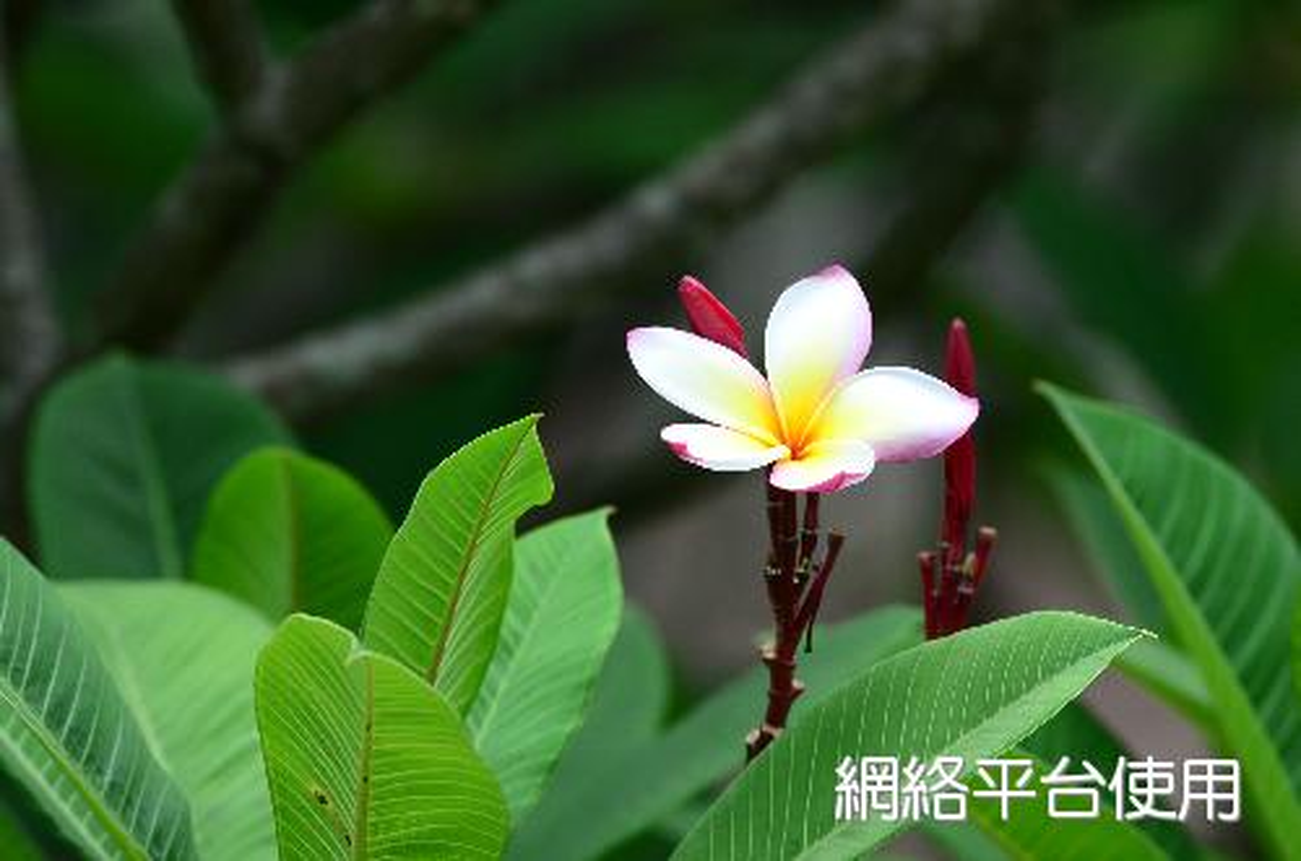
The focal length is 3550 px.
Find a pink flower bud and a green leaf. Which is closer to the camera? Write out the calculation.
Pink flower bud: pixel (958, 448), depth ≈ 71.6 cm
Green leaf: pixel (547, 654), depth ≈ 82.1 cm
Compare the depths: 71.6 < 82.1
Answer: pink flower bud
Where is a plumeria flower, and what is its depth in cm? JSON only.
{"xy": [800, 394], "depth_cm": 69.6}
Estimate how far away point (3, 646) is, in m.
0.716
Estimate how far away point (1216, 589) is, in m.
0.889
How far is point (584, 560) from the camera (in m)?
0.832
